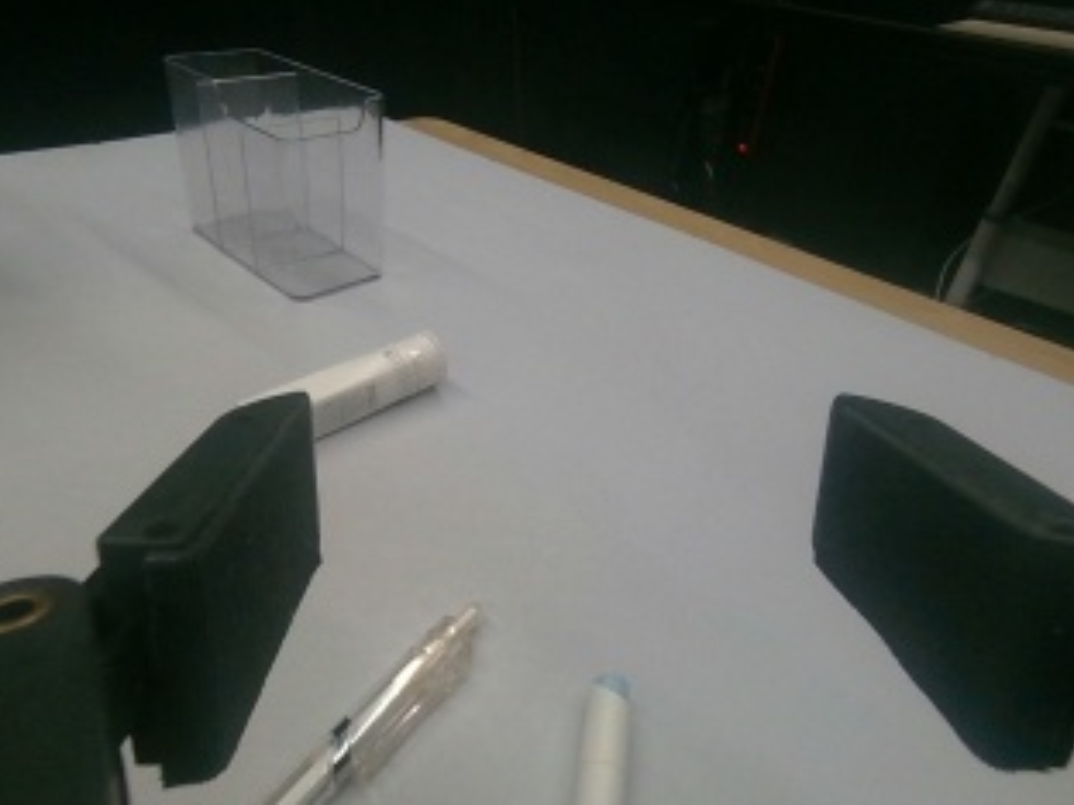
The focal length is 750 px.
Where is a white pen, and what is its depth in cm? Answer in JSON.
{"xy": [376, 380], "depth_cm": 31.1}
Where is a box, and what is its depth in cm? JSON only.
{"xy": [280, 125], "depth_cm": 38.0}
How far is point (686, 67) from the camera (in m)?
1.811
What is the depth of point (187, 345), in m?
0.357
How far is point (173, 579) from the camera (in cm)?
6.0
